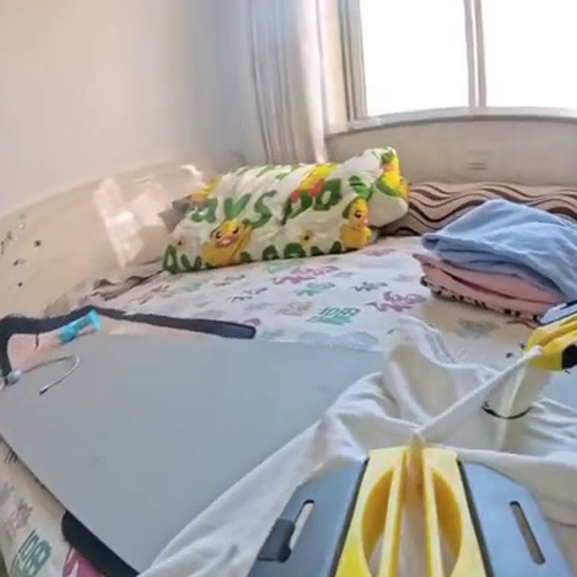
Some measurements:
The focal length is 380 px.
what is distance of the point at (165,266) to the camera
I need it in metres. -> Looks like 2.2 metres.
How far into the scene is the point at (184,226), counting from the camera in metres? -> Depth: 2.2 metres.
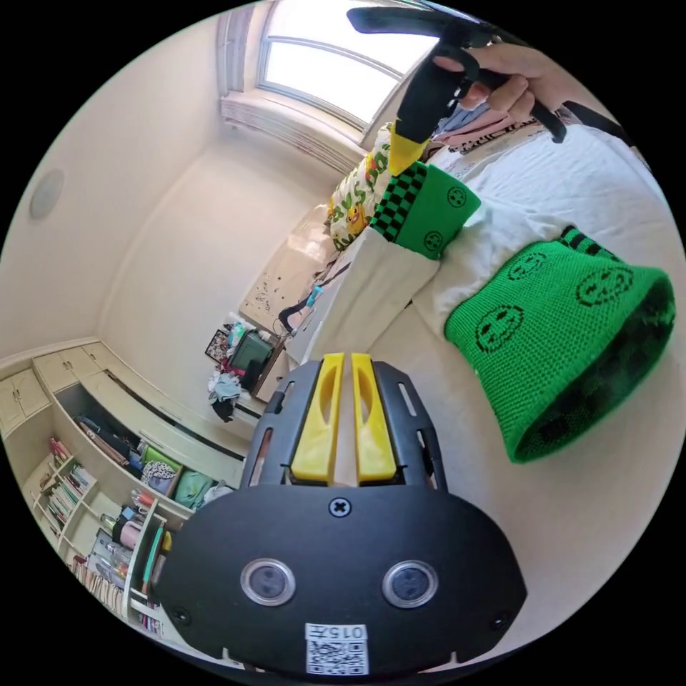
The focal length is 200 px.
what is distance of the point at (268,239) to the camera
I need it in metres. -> Looks like 2.4 metres.
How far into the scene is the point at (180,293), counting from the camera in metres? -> Depth: 2.2 metres.
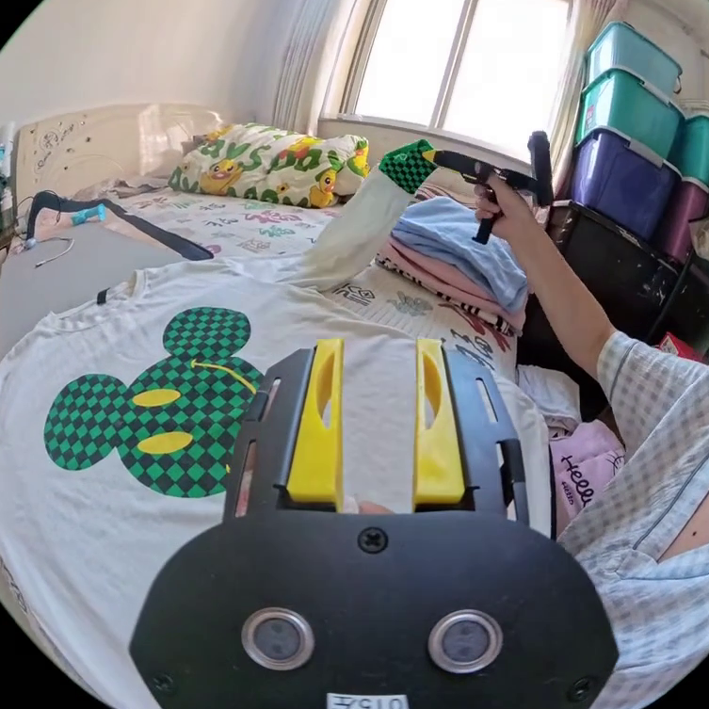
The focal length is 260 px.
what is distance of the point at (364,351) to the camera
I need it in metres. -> Looks like 0.4 metres.
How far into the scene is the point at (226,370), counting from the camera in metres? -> Depth: 0.3 metres.
